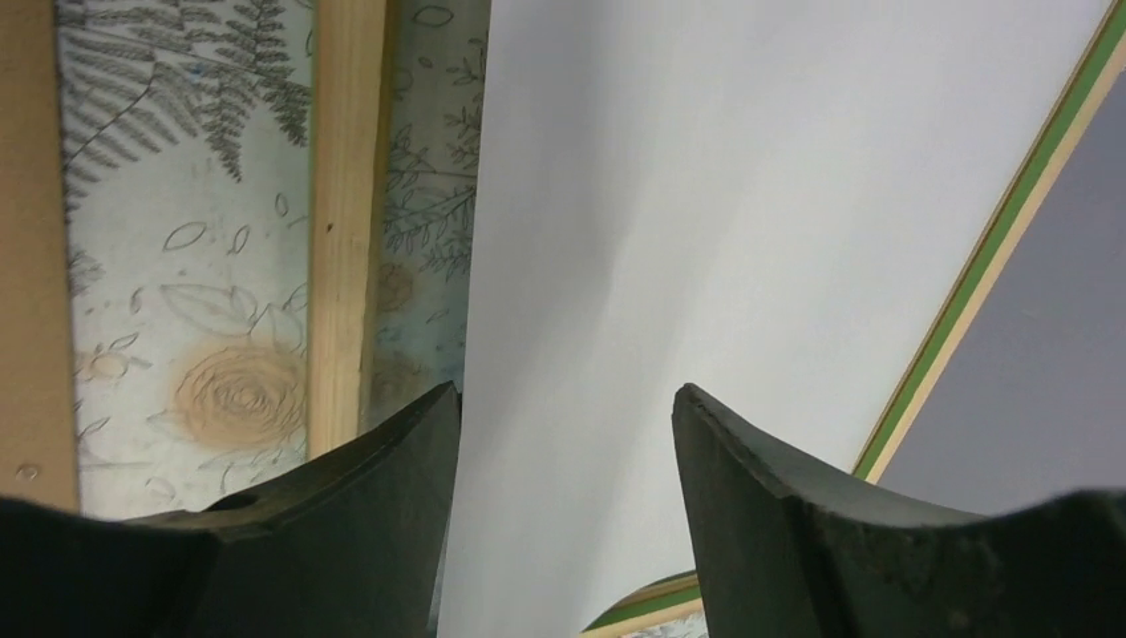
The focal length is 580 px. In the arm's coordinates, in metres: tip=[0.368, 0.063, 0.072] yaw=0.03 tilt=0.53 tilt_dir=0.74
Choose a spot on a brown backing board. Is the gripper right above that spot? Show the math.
Brown backing board: at (36, 382)
Spot straight below the gripper: (489, 287)
Error right in the image ≈ -0.131 m
Error up in the image ≈ 0.001 m
Image right, in the arm's axes = (cos(yaw), sin(yaw)) = (cos(0.03), sin(0.03)) = (1.000, 0.030)
Image up, in the arm's axes = (-sin(yaw), cos(yaw)) = (-0.030, 1.000)
Move = error right × image right + error up × image up = -0.131 × (1.000, 0.030) + 0.001 × (-0.030, 1.000) = (-0.131, -0.003) m
Goal = tip + move = (0.368, 0.063) + (-0.131, -0.003) = (0.237, 0.060) m
Length of the move = √((-0.131)² + (-0.003)²) = 0.131 m
Lined up (within 0.02 m)? 0.131 ≥ 0.02, so no
